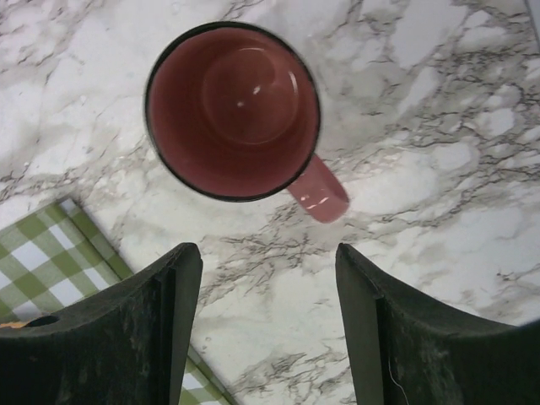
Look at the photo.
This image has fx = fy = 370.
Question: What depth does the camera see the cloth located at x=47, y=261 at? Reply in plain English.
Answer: Looking through the camera, the cloth is about 0.339 meters away.

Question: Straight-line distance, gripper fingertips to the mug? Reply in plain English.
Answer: The mug lies roughly 0.172 meters from the fingertips.

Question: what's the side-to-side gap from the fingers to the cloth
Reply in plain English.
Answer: Seen from the wrist camera, the cloth is offset from the fingertips by 0.211 meters to the left.

